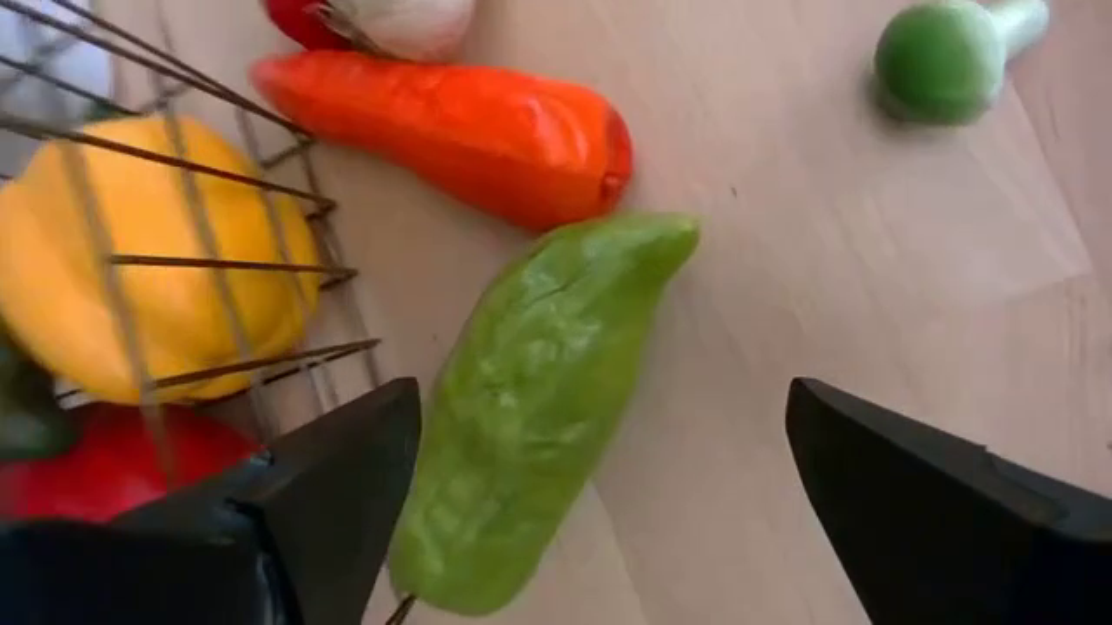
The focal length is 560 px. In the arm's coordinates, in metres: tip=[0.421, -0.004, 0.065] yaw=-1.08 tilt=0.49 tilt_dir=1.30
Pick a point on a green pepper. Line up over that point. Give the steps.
Green pepper: pixel (541, 400)
Spot straight below the gripper: (643, 383)
Gap right in the picture ≈ -0.021 m
Gap up in the picture ≈ -0.003 m
Picture right, in the arm's axes = (cos(yaw), sin(yaw)) = (cos(-1.08), sin(-1.08)) = (0.471, -0.882)
Picture up, in the arm's axes = (-sin(yaw), cos(yaw)) = (0.882, 0.471)
Move = gap right × picture right + gap up × picture up = -0.021 × (0.471, -0.882) + (-0.003) × (0.882, 0.471) = (-0.013, 0.017) m
Target = tip + move = (0.421, -0.004) + (-0.013, 0.017) = (0.408, 0.013) m
Length of the move = √((-0.013)² + 0.017²) = 0.021 m
Lined up before moving (within 0.02 m)? 0.021 ≥ 0.02, so no
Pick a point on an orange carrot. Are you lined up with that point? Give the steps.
Orange carrot: pixel (450, 129)
Spot straight below the gripper: (643, 383)
Gap right in the picture ≈ -0.051 m
Gap up in the picture ≈ 0.067 m
Picture right, in the arm's axes = (cos(yaw), sin(yaw)) = (cos(-1.08), sin(-1.08)) = (0.471, -0.882)
Picture up, in the arm's axes = (-sin(yaw), cos(yaw)) = (0.882, 0.471)
Move = gap right × picture right + gap up × picture up = -0.051 × (0.471, -0.882) + 0.067 × (0.882, 0.471) = (0.035, 0.077) m
Target = tip + move = (0.421, -0.004) + (0.035, 0.077) = (0.456, 0.073) m
Length of the move = √(0.035² + 0.077²) = 0.085 m
Lined up (within 0.02 m)? 0.085 ≥ 0.02, so no
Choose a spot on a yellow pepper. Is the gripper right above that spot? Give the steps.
Yellow pepper: pixel (153, 223)
Spot straight below the gripper: (643, 383)
Gap right in the picture ≈ -0.123 m
Gap up in the picture ≈ 0.042 m
Picture right, in the arm's axes = (cos(yaw), sin(yaw)) = (cos(-1.08), sin(-1.08)) = (0.471, -0.882)
Picture up, in the arm's axes = (-sin(yaw), cos(yaw)) = (0.882, 0.471)
Move = gap right × picture right + gap up × picture up = -0.123 × (0.471, -0.882) + 0.042 × (0.882, 0.471) = (-0.021, 0.128) m
Target = tip + move = (0.421, -0.004) + (-0.021, 0.128) = (0.400, 0.124) m
Length of the move = √((-0.021)² + 0.128²) = 0.130 m
Lined up (within 0.02 m)? 0.130 ≥ 0.02, so no
